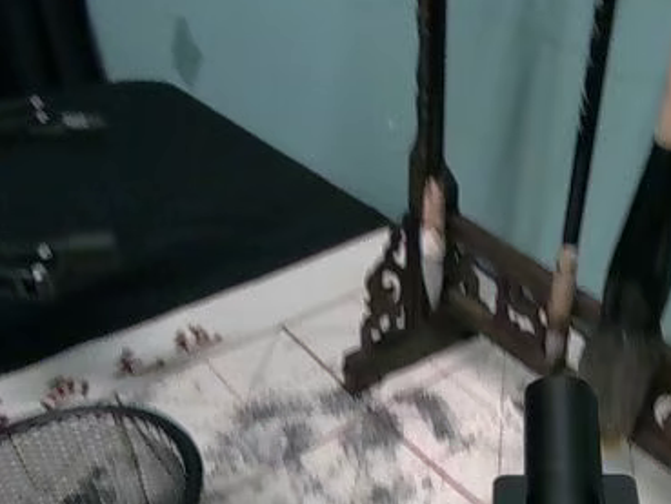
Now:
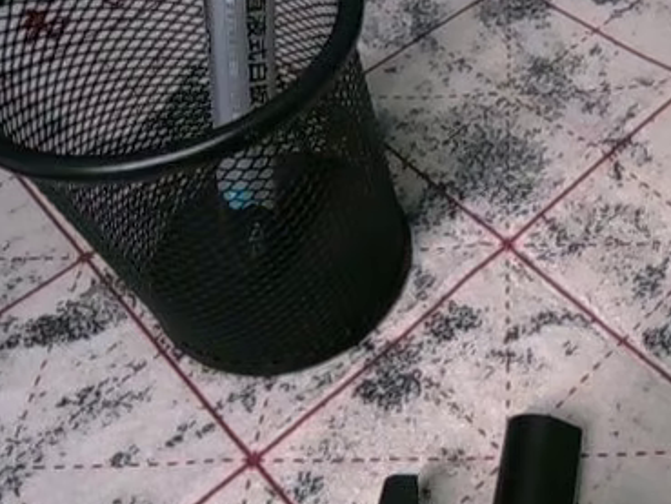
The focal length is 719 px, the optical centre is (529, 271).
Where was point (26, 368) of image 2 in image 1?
out of view
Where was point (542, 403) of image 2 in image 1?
out of view
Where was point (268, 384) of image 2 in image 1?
out of view
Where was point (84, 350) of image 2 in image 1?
out of view
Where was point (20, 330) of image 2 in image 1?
out of view
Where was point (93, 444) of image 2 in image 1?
out of view
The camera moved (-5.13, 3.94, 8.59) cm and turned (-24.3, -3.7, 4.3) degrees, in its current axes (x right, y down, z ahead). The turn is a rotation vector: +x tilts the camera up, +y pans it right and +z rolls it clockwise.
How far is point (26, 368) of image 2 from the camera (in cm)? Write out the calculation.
In image 1: out of view, so can't triangulate
Estimated depth ~ 21.5 cm
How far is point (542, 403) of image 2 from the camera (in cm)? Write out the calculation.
In image 1: out of view, so can't triangulate
Estimated depth ~ 20.7 cm
